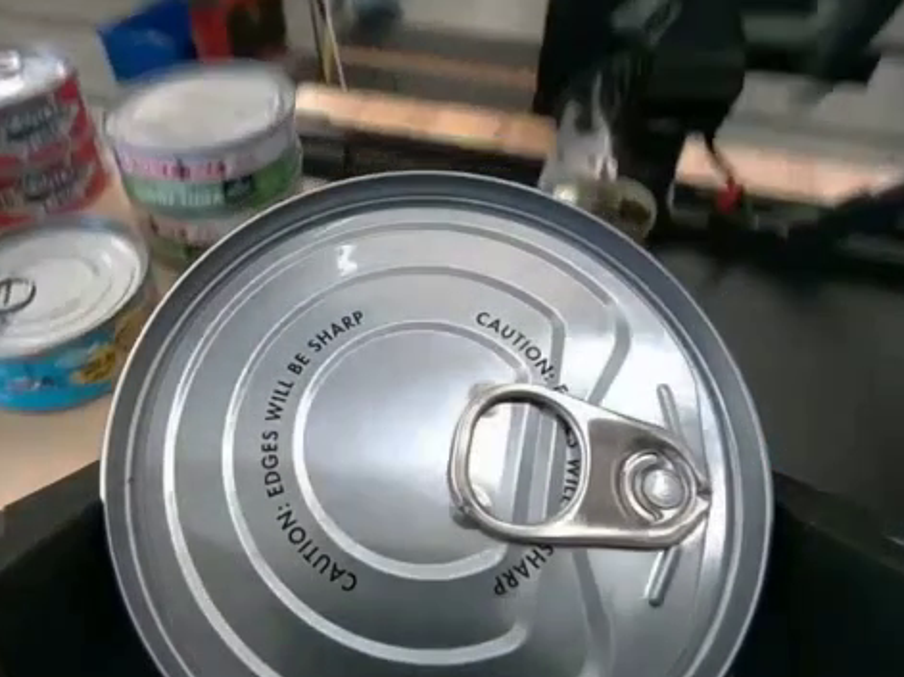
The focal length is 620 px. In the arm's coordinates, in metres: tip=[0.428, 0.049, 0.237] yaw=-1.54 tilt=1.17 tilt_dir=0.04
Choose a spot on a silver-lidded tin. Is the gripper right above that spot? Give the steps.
Silver-lidded tin: pixel (427, 451)
Spot straight below the gripper: (419, 459)
Error right in the picture ≈ -0.001 m
Error up in the picture ≈ -0.016 m
Picture right, in the arm's axes = (cos(yaw), sin(yaw)) = (cos(-1.54), sin(-1.54)) = (0.031, -1.000)
Picture up, in the arm's axes = (-sin(yaw), cos(yaw)) = (1.000, 0.031)
Move = error right × picture right + error up × picture up = -0.001 × (0.031, -1.000) + (-0.016) × (1.000, 0.031) = (-0.016, 0.001) m
Goal = tip + move = (0.428, 0.049) + (-0.016, 0.001) = (0.412, 0.050) m
Distance to move = √((-0.016)² + 0.001²) = 0.016 m
Lined up (within 0.02 m)? 0.016 < 0.02, so yes
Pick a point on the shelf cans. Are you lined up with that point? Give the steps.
Shelf cans: pixel (31, 313)
Spot straight below the gripper: (419, 459)
Error right in the picture ≈ -0.130 m
Error up in the picture ≈ 0.104 m
Picture right, in the arm's axes = (cos(yaw), sin(yaw)) = (cos(-1.54), sin(-1.54)) = (0.031, -1.000)
Picture up, in the arm's axes = (-sin(yaw), cos(yaw)) = (1.000, 0.031)
Move = error right × picture right + error up × picture up = -0.130 × (0.031, -1.000) + 0.104 × (1.000, 0.031) = (0.100, 0.133) m
Goal = tip + move = (0.428, 0.049) + (0.100, 0.133) = (0.528, 0.182) m
Distance to move = √(0.100² + 0.133²) = 0.166 m
Lined up (within 0.02 m)? 0.166 ≥ 0.02, so no
